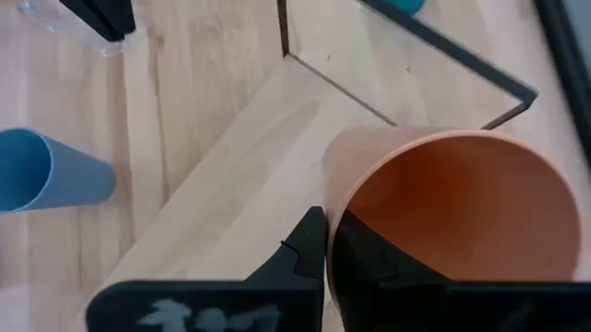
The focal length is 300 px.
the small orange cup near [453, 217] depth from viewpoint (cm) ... 13.7
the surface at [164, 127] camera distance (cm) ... 38.1
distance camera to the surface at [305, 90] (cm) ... 32.7
